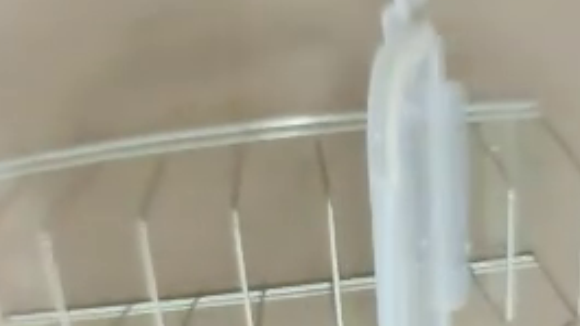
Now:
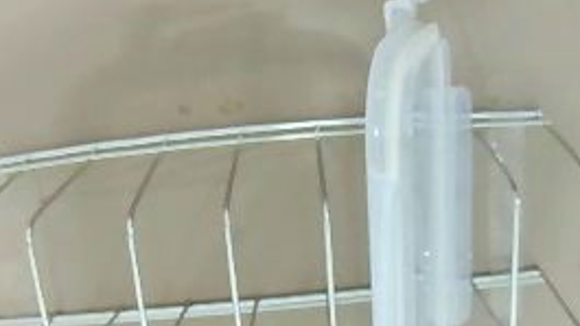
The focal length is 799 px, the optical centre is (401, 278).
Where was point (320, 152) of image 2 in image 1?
[321, 147]
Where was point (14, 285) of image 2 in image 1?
[28, 282]
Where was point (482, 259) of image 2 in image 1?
[479, 246]
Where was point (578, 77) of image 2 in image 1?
[569, 69]
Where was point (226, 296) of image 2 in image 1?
[235, 287]
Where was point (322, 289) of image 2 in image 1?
[327, 278]
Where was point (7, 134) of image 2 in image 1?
[17, 137]
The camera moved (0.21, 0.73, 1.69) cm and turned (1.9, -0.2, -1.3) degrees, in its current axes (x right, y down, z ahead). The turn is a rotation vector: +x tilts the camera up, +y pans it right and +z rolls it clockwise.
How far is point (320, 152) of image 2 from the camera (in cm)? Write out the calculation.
Same point in image 1: (321, 147)
Lens distortion: small
Corrected for the turn = (321, 147) rotated by (-1.9, 0.2, 1.3) degrees = (327, 172)
Disparity in y = 172 − 152 = 20 px
Pixels from centre = 172 − 278 = -106 px
Depth = (focal length × move down − pixels from centre × move ahead) / disparity = (799 × 0.73 − (-106) × 1.69) / 20 = (583.27 − (-179.14)) / 20 = 762.41 / 20 = 38.1 cm
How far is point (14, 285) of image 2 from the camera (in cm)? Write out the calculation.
Same point in image 1: (28, 282)
Lens distortion: too large to triangulate
Depth by eye ≈ 39.6 cm
